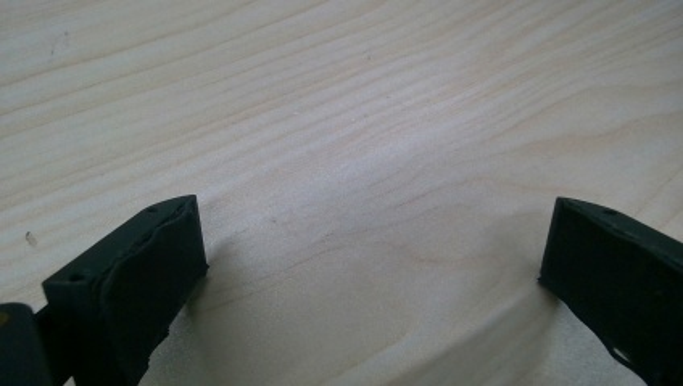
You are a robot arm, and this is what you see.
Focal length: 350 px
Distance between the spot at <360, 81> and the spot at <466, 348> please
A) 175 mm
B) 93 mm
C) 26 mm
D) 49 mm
B)
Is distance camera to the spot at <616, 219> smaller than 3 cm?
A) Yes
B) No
B)
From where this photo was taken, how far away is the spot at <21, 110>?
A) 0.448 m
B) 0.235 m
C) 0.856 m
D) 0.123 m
D)
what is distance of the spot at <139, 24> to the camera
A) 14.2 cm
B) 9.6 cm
A)
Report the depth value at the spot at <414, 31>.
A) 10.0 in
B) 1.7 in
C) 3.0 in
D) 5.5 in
D)
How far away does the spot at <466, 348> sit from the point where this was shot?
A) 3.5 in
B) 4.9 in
A)
